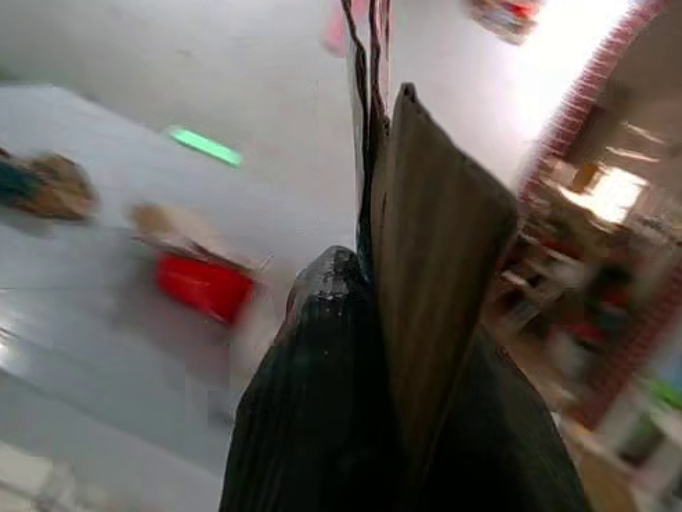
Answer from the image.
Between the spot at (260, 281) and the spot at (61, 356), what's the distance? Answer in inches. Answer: 6.4 inches
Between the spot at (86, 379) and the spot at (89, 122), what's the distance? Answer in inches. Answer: 27.3 inches
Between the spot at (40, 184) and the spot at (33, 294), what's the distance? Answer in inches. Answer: 5.9 inches
